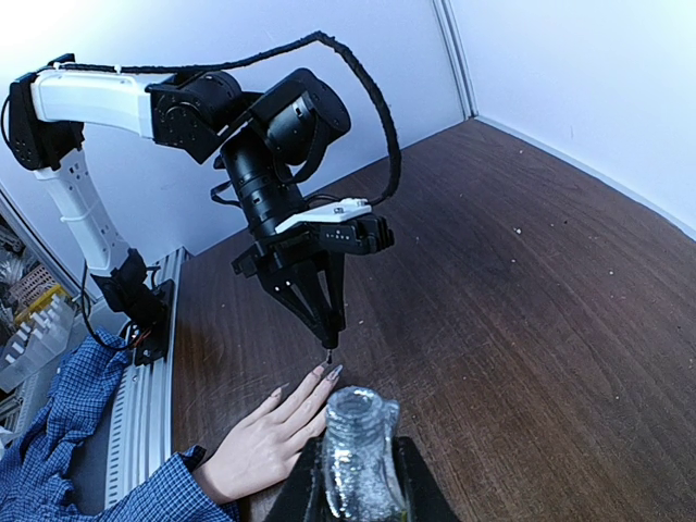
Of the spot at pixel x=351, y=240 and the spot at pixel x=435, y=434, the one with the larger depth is the spot at pixel x=435, y=434.
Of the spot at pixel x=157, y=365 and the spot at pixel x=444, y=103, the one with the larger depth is the spot at pixel x=444, y=103.
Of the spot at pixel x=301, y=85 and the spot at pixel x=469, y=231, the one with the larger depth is the spot at pixel x=469, y=231.
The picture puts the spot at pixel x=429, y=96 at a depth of 0.763 m.
